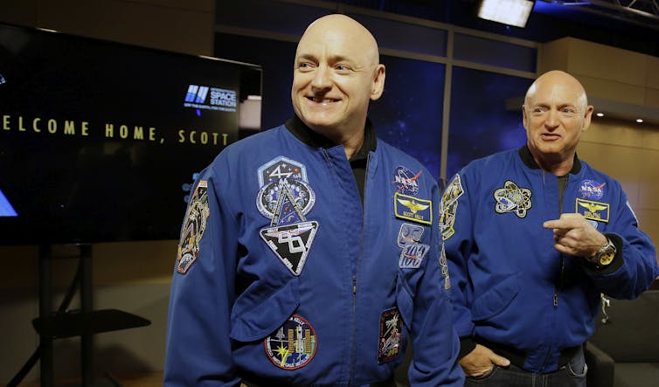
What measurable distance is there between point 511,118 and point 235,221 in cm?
514

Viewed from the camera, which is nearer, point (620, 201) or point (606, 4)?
point (620, 201)

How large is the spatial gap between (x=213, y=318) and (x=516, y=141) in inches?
207

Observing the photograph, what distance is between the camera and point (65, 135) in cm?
250

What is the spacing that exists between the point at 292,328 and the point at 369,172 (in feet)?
1.39

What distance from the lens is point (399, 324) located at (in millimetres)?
1224

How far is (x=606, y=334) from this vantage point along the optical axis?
2.95m

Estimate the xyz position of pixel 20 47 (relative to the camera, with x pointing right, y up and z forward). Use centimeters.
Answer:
(-149, 71, 236)

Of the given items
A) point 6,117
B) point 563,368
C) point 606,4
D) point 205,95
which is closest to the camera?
point 563,368

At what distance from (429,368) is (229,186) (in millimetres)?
700

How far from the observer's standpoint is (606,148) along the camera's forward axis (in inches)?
227

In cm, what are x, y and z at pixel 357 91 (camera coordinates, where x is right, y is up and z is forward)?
(7, 25, 118)

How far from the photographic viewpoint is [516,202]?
1.68 meters

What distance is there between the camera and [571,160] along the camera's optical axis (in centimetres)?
173

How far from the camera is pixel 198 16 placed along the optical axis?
10.6 ft

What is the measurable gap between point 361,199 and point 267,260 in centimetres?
28

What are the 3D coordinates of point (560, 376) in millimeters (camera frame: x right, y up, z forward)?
(772, -610, 1633)

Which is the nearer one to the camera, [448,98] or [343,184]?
[343,184]

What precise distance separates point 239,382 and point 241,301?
0.64ft

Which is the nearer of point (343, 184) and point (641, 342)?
point (343, 184)

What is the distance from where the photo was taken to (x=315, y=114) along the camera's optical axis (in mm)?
1172

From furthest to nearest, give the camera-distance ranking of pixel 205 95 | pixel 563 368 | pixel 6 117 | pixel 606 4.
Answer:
pixel 606 4, pixel 205 95, pixel 6 117, pixel 563 368

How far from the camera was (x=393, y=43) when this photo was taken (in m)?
4.98
